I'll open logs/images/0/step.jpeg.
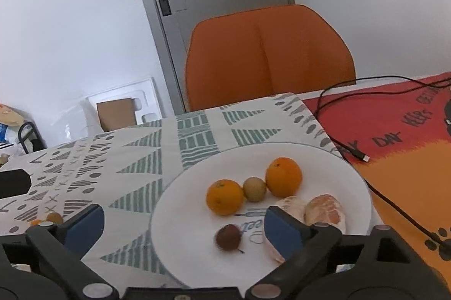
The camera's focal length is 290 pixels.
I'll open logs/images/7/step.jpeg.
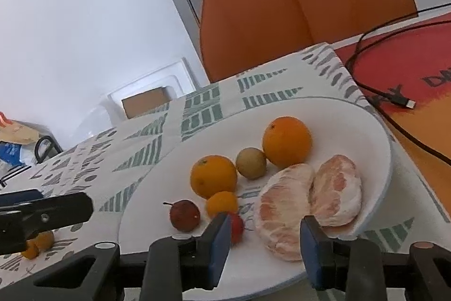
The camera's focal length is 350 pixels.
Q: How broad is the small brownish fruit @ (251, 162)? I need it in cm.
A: About 2.5 cm
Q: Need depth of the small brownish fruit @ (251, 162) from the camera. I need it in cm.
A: About 28.5 cm
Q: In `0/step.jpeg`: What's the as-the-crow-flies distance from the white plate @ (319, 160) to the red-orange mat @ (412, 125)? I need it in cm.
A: About 22.4 cm
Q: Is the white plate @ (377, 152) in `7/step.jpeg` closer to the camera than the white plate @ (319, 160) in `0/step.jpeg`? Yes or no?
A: Yes
